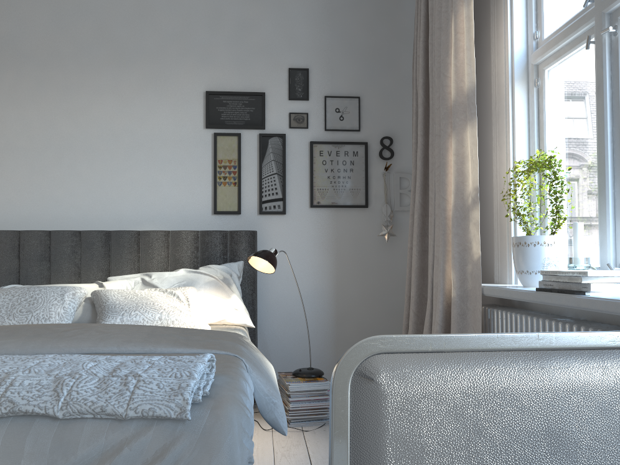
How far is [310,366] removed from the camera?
310 cm

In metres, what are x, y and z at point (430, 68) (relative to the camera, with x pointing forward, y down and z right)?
(3.00, -0.89, 0.65)

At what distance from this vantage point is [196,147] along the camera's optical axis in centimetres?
341

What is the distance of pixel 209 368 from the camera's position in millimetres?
1556

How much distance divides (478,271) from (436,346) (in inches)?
82.1

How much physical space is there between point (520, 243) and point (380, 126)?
1.53 m

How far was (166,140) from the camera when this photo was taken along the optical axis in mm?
3398

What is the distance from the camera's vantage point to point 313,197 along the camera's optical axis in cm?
346

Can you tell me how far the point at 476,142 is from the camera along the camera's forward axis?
244 cm

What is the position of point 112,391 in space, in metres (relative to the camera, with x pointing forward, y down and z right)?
(1.24, 0.36, -0.45)

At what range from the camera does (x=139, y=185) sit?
11.1 feet

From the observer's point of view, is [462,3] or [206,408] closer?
[206,408]

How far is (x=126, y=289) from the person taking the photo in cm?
296

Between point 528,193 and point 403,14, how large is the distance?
178 centimetres

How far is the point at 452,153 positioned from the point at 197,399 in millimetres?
1779

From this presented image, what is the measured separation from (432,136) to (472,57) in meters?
0.56

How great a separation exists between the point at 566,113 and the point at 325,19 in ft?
5.79

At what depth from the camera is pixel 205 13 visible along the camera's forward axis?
11.4 feet

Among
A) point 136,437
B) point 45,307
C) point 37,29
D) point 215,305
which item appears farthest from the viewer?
point 37,29

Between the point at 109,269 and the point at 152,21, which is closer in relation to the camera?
the point at 109,269

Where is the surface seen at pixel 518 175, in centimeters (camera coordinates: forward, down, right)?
(237, -25, 89)

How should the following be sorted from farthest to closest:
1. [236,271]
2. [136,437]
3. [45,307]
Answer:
1. [236,271]
2. [45,307]
3. [136,437]
